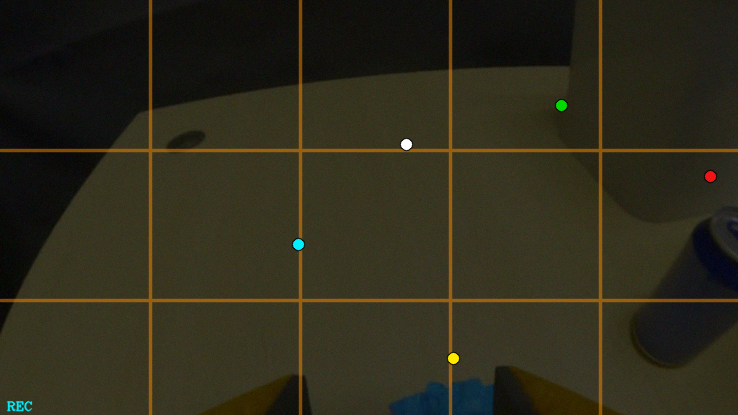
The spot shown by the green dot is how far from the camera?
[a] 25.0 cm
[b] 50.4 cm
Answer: [b]
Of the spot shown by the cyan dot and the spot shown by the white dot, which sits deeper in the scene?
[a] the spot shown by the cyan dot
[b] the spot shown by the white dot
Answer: [b]
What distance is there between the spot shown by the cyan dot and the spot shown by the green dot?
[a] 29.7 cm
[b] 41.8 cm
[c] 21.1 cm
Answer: [b]
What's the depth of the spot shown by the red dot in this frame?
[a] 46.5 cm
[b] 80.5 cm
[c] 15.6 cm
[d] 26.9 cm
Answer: [d]
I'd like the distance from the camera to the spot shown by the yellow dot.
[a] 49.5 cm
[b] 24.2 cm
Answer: [b]
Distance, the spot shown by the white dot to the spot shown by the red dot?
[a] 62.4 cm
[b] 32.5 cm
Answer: [b]
